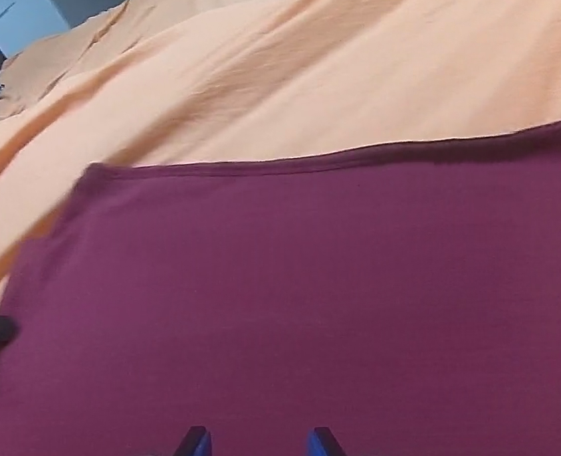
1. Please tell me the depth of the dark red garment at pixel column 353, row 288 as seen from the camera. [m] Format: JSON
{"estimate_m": 0.252}
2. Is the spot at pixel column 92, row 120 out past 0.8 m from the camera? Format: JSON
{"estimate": false}
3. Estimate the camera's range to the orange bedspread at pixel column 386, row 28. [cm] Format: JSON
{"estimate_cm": 44.5}
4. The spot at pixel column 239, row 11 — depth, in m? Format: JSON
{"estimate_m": 0.607}
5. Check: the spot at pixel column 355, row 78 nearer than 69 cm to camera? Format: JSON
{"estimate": true}
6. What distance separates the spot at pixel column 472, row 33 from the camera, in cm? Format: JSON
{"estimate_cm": 39.2}
